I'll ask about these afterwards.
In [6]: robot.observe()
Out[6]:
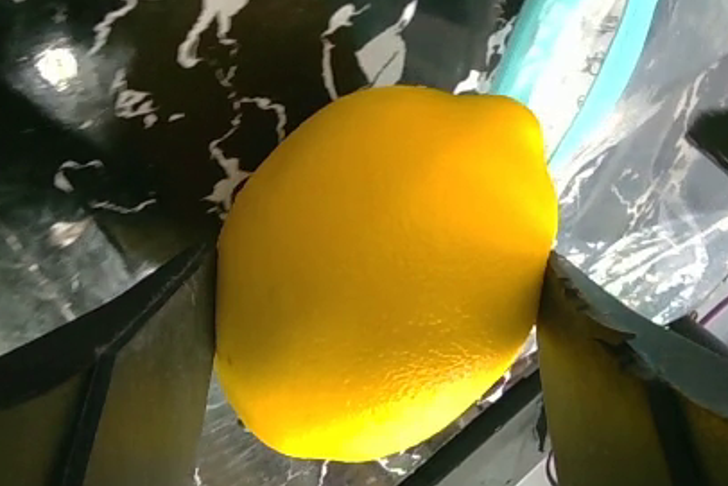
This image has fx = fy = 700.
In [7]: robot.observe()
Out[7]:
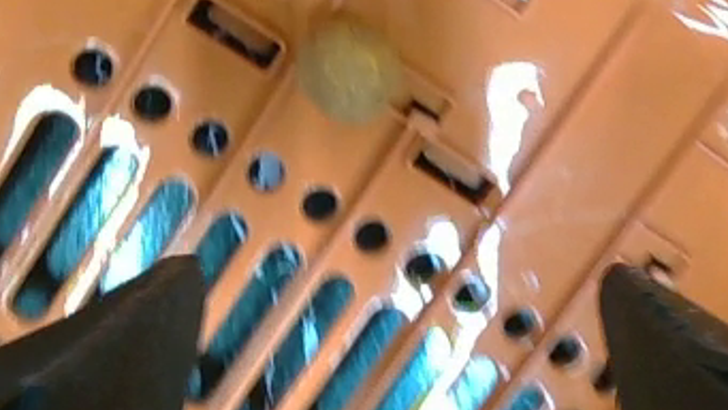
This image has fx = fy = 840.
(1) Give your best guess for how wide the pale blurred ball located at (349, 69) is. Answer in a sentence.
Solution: The breadth of the pale blurred ball located at (349, 69) is about 26 mm.
